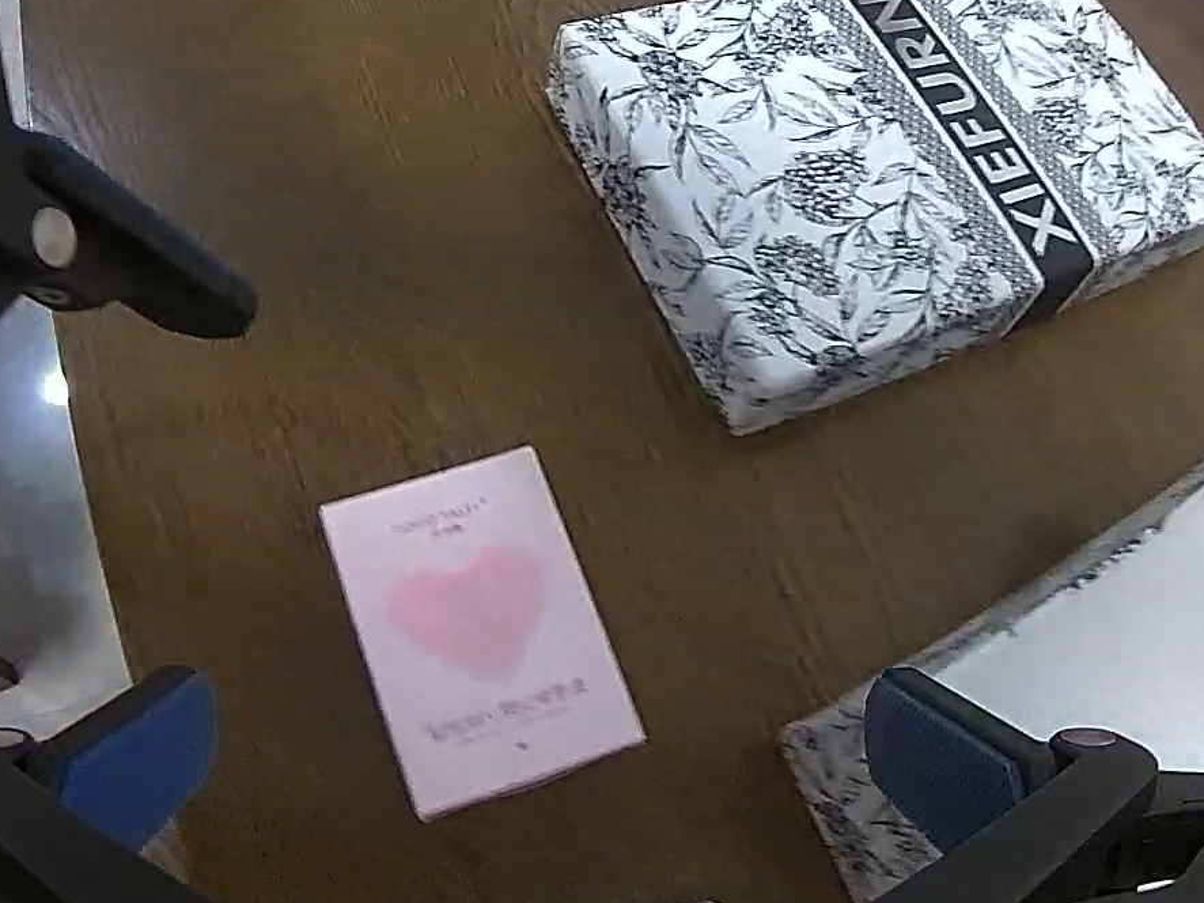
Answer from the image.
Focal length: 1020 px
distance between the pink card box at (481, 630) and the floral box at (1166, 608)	249 millimeters.
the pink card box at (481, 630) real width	66 millimeters.
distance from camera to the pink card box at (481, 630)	278 millimeters.
